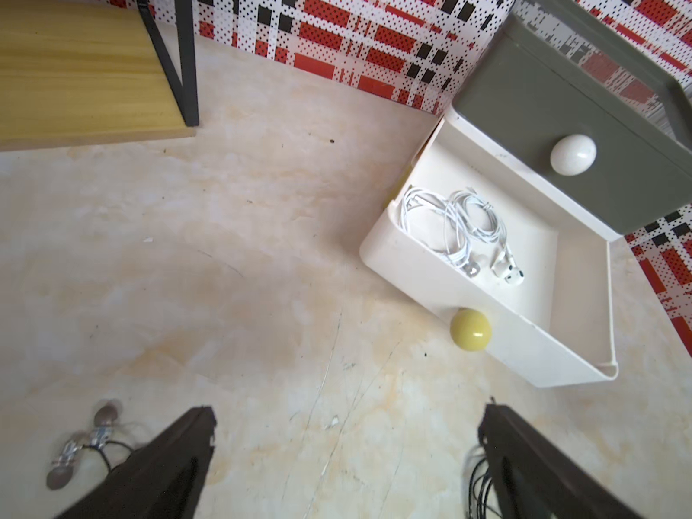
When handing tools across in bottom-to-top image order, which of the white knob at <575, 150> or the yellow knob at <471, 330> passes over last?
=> the white knob
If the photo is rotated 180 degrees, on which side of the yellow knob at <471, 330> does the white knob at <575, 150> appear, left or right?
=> left
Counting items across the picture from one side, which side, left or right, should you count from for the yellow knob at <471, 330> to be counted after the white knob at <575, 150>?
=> right
